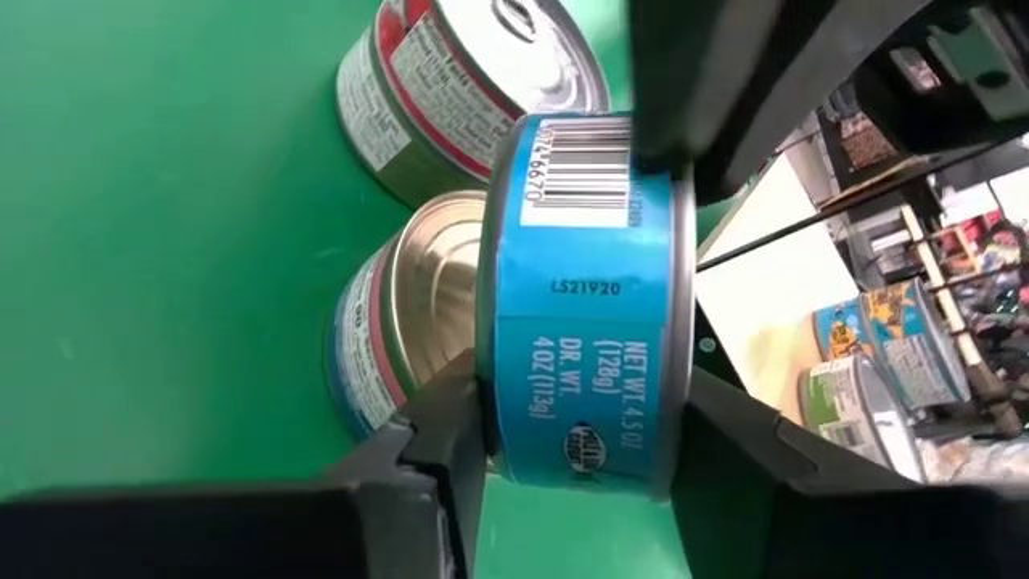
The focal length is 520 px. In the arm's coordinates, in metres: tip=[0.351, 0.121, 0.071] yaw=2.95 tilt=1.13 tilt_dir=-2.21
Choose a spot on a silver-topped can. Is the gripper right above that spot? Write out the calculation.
Silver-topped can: at (402, 306)
Going straight down, the gripper lands at: (381, 452)
Error right in the picture: about -0.025 m (measured parallel to the ground, though from here the point appears right of the landing spot)
Error up in the picture: about 0.019 m
Picture right, in the arm's axes = (cos(yaw), sin(yaw)) = (cos(2.95), sin(2.95)) = (-0.982, 0.190)
Picture up, in the arm's axes = (-sin(yaw), cos(yaw)) = (-0.190, -0.982)
Move = error right * picture right + error up * picture up = -0.025 * (-0.982, 0.190) + 0.019 * (-0.190, -0.982) = (0.021, -0.023) m
Target = tip + move = (0.351, 0.121) + (0.021, -0.023) = (0.372, 0.098) m
Distance to move = sqrt(0.021^2 + (-0.023)^2) = 0.031 m
Lined up (within 0.02 m)? 0.031 >= 0.02, so no
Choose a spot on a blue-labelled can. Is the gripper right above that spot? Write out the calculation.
Blue-labelled can: at (587, 290)
Going straight down, the gripper lands at: (381, 452)
Error right in the picture: about -0.023 m (measured parallel to the ground, though from here the point appears right of the landing spot)
Error up in the picture: about -0.001 m
Picture right, in the arm's axes = (cos(yaw), sin(yaw)) = (cos(2.95), sin(2.95)) = (-0.982, 0.190)
Picture up, in the arm's axes = (-sin(yaw), cos(yaw)) = (-0.190, -0.982)
Move = error right * picture right + error up * picture up = -0.023 * (-0.982, 0.190) + (-0.001) * (-0.190, -0.982) = (0.023, -0.003) m
Target = tip + move = (0.351, 0.121) + (0.023, -0.003) = (0.374, 0.118) m
Distance to move = sqrt(0.023^2 + (-0.003)^2) = 0.023 m
Lined up (within 0.02 m)? 0.023 >= 0.02, so no
